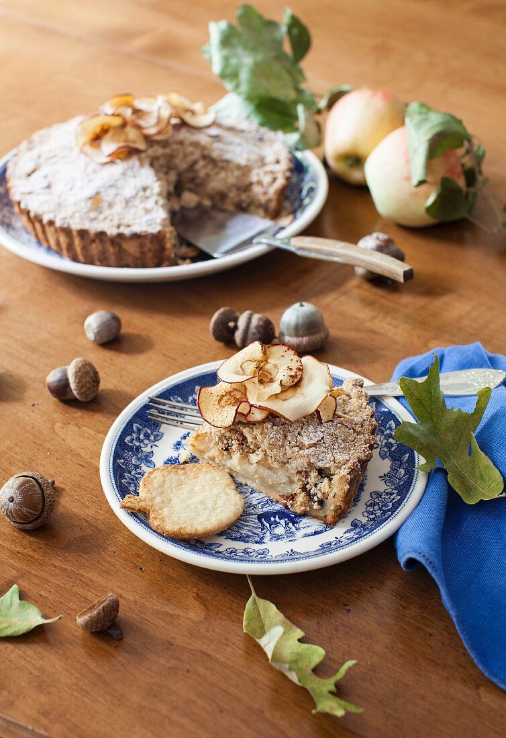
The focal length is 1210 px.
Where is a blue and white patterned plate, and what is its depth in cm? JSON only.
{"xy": [262, 514], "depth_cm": 62.0}
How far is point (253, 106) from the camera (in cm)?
93.4
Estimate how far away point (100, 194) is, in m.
0.83
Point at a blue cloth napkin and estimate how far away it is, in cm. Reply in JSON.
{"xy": [467, 526], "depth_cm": 61.3}
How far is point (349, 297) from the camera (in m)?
0.81
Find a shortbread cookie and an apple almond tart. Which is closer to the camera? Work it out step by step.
Shortbread cookie: at (186, 500), depth ≈ 61.0 cm
Apple almond tart: at (141, 176), depth ≈ 85.2 cm
Comparison: 61.0 < 85.2
Closer: shortbread cookie
